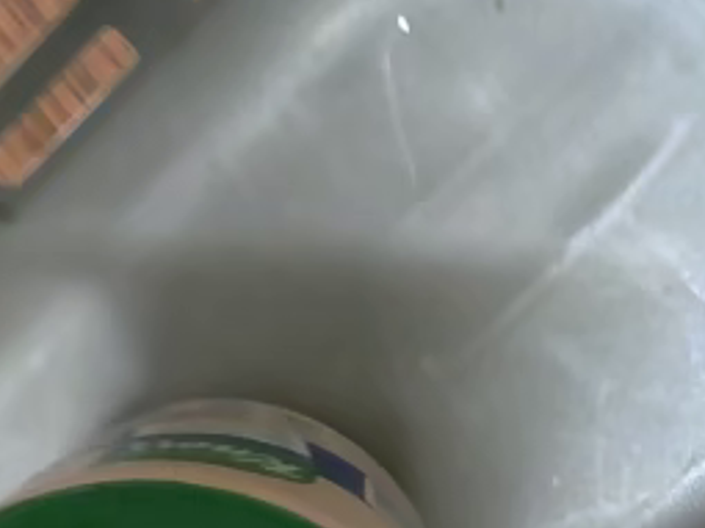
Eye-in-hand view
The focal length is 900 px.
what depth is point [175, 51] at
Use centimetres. Point [175, 51] sits about 12.5 centimetres away.
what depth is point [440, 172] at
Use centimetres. Point [440, 172] sits about 13.7 centimetres away.
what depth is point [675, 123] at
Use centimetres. Point [675, 123] sits about 13.8 centimetres away.
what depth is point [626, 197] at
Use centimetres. Point [626, 197] sits about 13.8 centimetres away.
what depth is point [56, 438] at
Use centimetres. Point [56, 438] sits about 13.6 centimetres away.
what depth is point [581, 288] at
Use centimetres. Point [581, 288] sits about 13.8 centimetres away.
